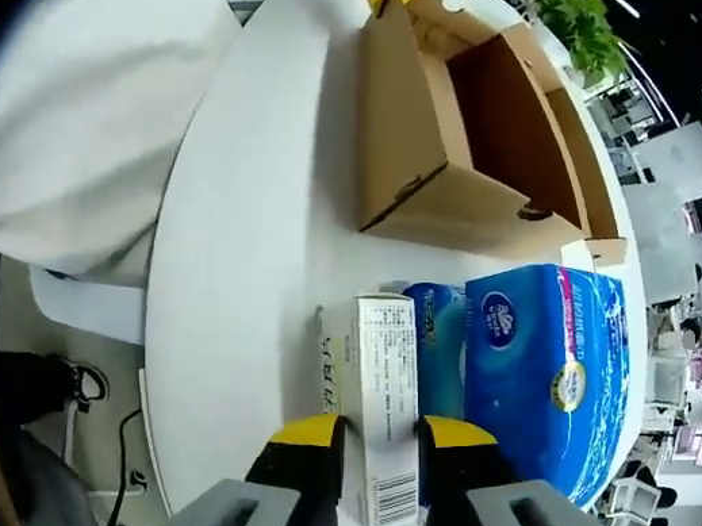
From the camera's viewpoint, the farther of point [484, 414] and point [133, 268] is point [133, 268].
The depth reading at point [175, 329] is 13.7 cm.
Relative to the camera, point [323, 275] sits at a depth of 17.9 cm.
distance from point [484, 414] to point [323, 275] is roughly 12.2 cm
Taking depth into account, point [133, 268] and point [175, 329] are 13.6 cm apart.
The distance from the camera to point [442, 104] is 27.2 cm.
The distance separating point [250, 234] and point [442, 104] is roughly 25.0 cm.
